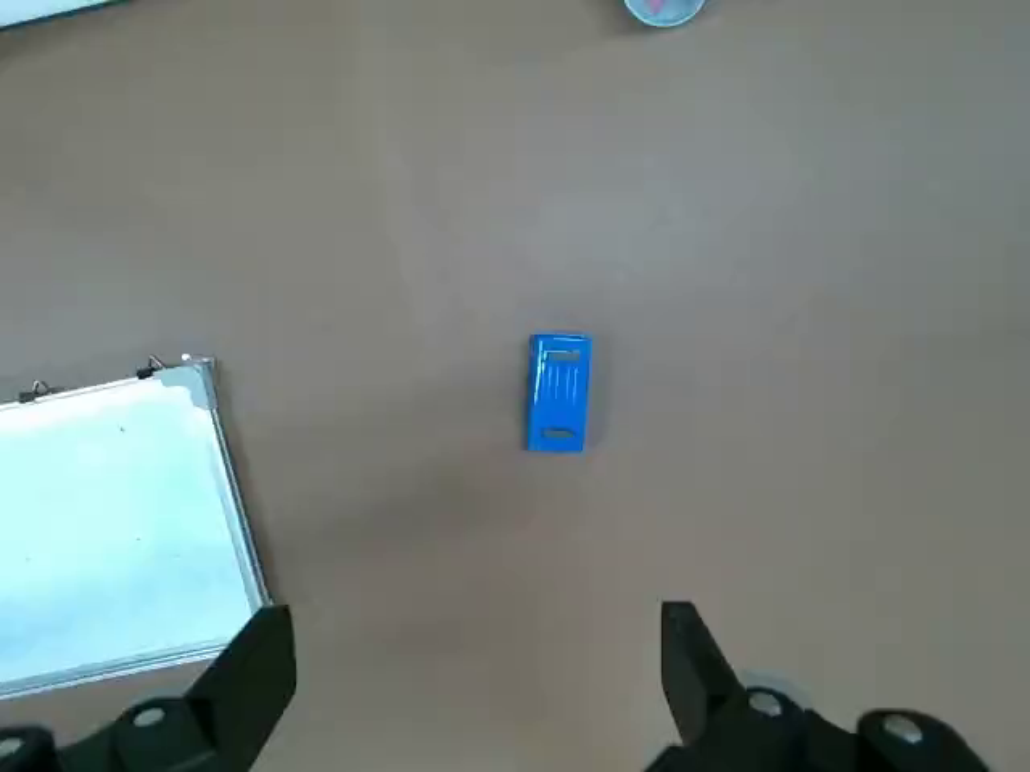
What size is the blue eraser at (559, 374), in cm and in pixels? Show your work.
Real span ≈ 10.9 cm
Edge pixels: (557, 451), (561, 333)
Span in the image = √((561 - 557)² + (451 - 333)²) = 118 px
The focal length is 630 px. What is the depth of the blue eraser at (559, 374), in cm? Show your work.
Depth = focal length · real span / span in the image = 630 · 10.9 / 118 = 58.2 cm
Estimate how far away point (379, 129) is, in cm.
57.6
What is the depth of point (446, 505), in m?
0.622
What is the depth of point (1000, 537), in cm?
62.3
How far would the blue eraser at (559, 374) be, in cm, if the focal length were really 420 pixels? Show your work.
Depth = focal length · real span / span in the image = 420 · 10.9 / 118 = 38.8 cm
